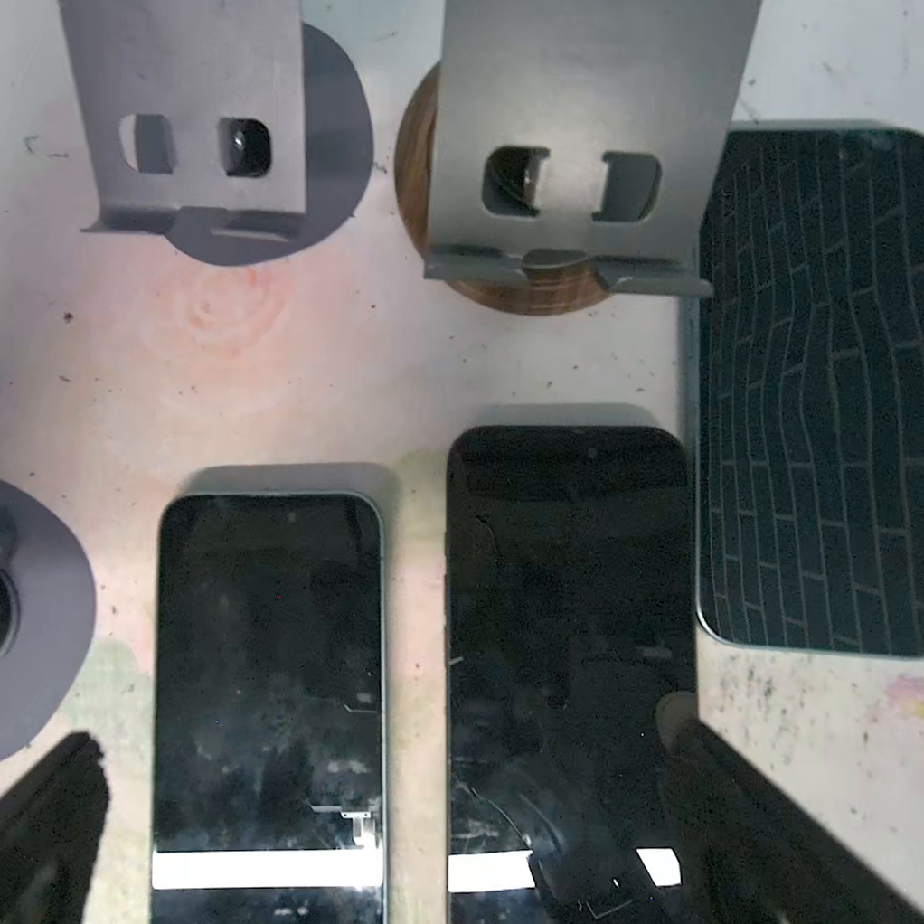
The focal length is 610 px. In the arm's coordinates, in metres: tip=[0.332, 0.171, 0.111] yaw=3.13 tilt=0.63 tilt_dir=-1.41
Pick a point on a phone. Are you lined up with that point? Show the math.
Phone: at (268, 785)
Where the gripper would land, going straight down: (407, 628)
Gap right in the image ≈ -0.043 m
Gap up in the image ≈ -0.042 m
Image right, in the arm's axes = (cos(yaw), sin(yaw)) = (cos(3.13), sin(3.13)) = (-1.000, 0.012)
Image up, in the arm's axes = (-sin(yaw), cos(yaw)) = (-0.012, -1.000)
Move = gap right × image right + gap up × image up = -0.043 × (-1.000, 0.012) + (-0.042) × (-0.012, -1.000) = (0.044, 0.041) m
Goal = tip + move = (0.332, 0.171) + (0.044, 0.041) = (0.376, 0.212) m
Length of the move = √(0.044² + 0.041²) = 0.060 m
Lined up (within 0.02 m)? 0.060 ≥ 0.02, so no
